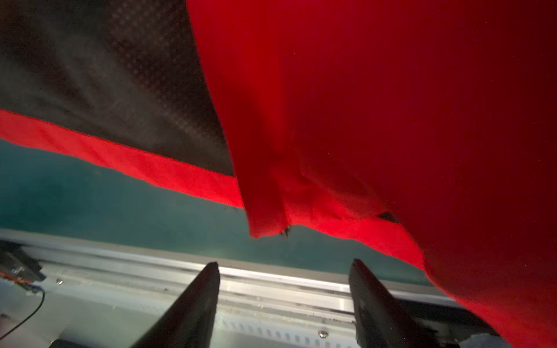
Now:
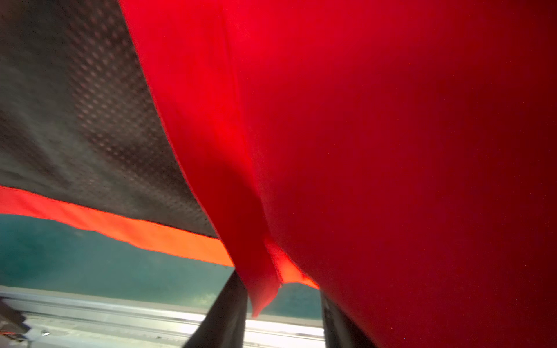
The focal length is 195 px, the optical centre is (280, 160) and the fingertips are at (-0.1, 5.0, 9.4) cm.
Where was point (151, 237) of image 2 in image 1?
[166, 174]
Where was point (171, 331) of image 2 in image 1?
[178, 282]
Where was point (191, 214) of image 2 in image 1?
[206, 145]
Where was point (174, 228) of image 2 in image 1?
[189, 163]
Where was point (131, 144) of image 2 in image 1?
[155, 57]
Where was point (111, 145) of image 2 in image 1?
[136, 57]
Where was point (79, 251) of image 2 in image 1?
[97, 194]
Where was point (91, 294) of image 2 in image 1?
[104, 241]
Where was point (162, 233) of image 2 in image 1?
[177, 169]
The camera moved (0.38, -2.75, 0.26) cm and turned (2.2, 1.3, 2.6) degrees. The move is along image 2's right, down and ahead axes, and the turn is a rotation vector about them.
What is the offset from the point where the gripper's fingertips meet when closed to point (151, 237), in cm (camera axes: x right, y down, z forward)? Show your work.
Same point in image 1: (166, 174)
Lens distortion: small, but non-square pixels can throw off triangulation
Depth: about 11.9 cm
Right of the camera: about -7.9 cm
Down from the camera: about 4.4 cm
Offset = (right, down, depth) - fingertips = (-7.9, 4.4, 11.9) - (-0.1, 5.0, 9.4) = (-7.8, -0.6, 2.5) cm
Would the fingertips close on that exact spot? no
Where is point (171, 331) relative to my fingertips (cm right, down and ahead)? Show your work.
Same point in image 1: (178, 282)
Lens distortion: small, but non-square pixels can throw off triangulation
Depth: about 19.6 cm
Right of the camera: about -10.9 cm
Down from the camera: about 16.1 cm
Offset = (right, down, depth) - fingertips = (-10.9, 16.1, 19.6) - (-0.1, 5.0, 9.4) = (-10.8, 11.1, 10.2) cm
Would the fingertips close on that exact spot? no
